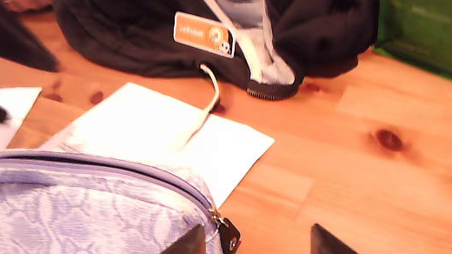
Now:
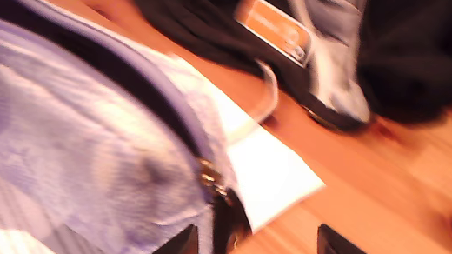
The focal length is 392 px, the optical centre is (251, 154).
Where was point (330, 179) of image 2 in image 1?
[278, 135]
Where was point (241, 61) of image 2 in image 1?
[180, 68]
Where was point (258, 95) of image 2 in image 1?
[202, 91]
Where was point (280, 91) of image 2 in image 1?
[219, 82]
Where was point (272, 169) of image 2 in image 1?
[230, 143]
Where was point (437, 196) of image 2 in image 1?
[363, 121]
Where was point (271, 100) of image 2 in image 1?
[214, 91]
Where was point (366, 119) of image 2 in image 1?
[292, 81]
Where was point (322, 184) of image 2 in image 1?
[273, 142]
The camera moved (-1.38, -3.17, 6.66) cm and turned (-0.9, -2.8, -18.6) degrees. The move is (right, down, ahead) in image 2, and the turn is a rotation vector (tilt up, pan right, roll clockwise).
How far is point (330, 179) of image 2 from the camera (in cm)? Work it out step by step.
Match in image 1: (278, 135)
Lens distortion: small
Without the rotation = (278, 135) rotated by (0.9, 2.8, 18.6) degrees = (303, 142)
Disparity in y = 142 − 179 = -37 px
Pixels from centre = 142 − 154 = -12 px
Depth = (focal length × move down − pixels from centre × move ahead) / disparity = (392 × (-3.17) − (-12) × 6.66) / (-37) = (-1242.64 − (-79.92)) / (-37) = -1162.72 / (-37) = 31.4 cm
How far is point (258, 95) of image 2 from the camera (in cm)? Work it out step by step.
Match in image 1: (202, 91)
Lens distortion: small
Without the rotation = (202, 91) rotated by (0.9, 2.8, 18.6) degrees = (244, 76)
Disparity in y = 76 − 95 = -19 px
Pixels from centre = 76 − 154 = -78 px
Depth = (focal length × move down − pixels from centre × move ahead) / disparity = (392 × (-3.17) − (-78) × 6.66) / (-19) = (-1242.64 − (-519.48)) / (-19) = -723.16 / (-19) = 38.1 cm
